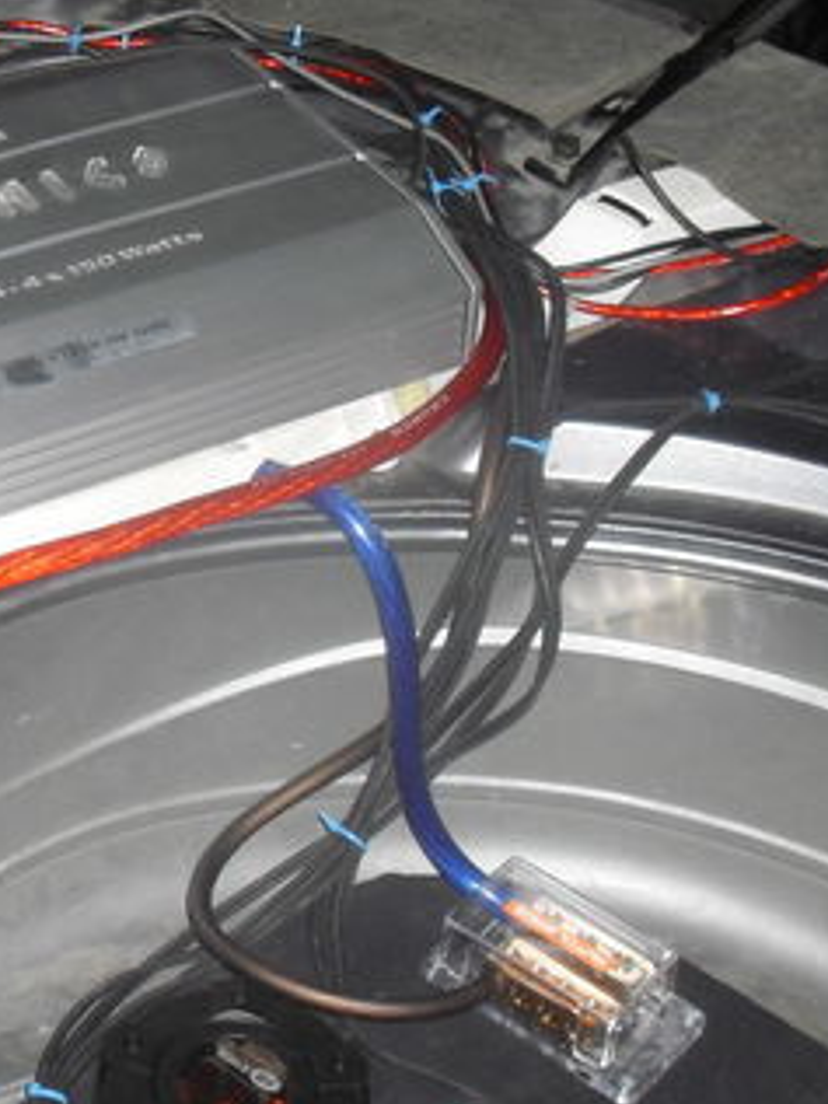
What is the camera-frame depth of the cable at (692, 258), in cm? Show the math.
Edges: (563, 278), (796, 238)
Actual size across the view ~ 11.2 cm
Apparent size = sqrt((796 - 563)**2 + (278 - 238)**2) = 236 px
Focal length ~ 2450 px
Depth = focal length * actual size / apparent size = 2450 * 11.2 / 236 = 116.3 cm
